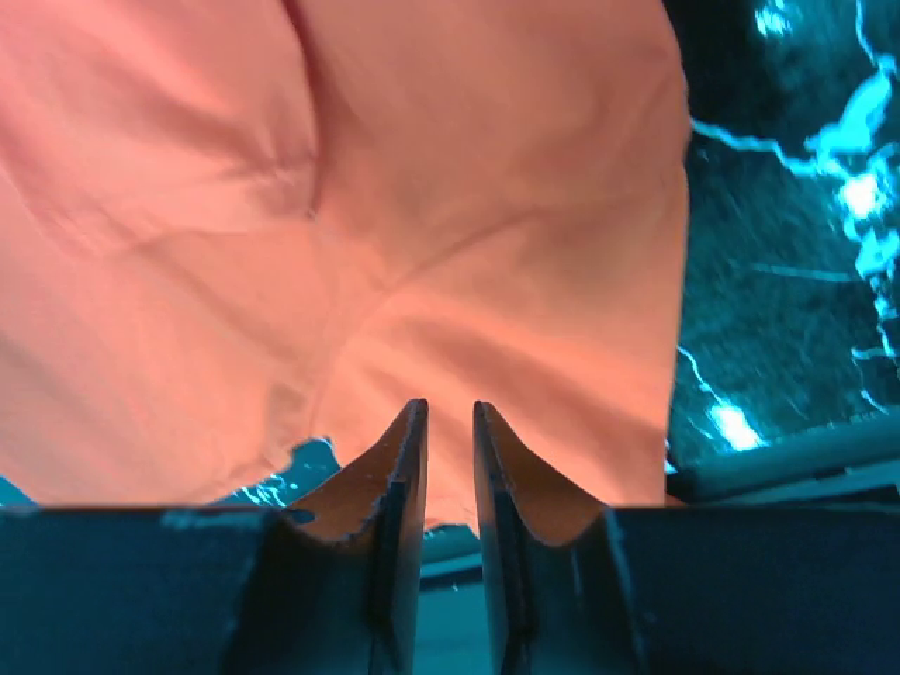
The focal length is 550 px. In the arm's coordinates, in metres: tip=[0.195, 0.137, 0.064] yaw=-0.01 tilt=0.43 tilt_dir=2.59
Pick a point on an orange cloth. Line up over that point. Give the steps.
Orange cloth: pixel (291, 218)
Spot straight below the gripper: (506, 313)
Error right in the picture: about -0.079 m
Error up in the picture: about 0.023 m
Picture right, in the arm's axes = (cos(yaw), sin(yaw)) = (cos(-0.01), sin(-0.01)) = (1.000, -0.010)
Picture up, in the arm's axes = (-sin(yaw), cos(yaw)) = (0.010, 1.000)
Move = error right * picture right + error up * picture up = -0.079 * (1.000, -0.010) + 0.023 * (0.010, 1.000) = (-0.079, 0.024) m
New position = tip + move = (0.195, 0.137) + (-0.079, 0.024) = (0.116, 0.161) m
Distance to move = sqrt((-0.079)^2 + 0.024^2) = 0.083 m
Lined up to begin with (within 0.02 m)? 0.083 >= 0.02, so no
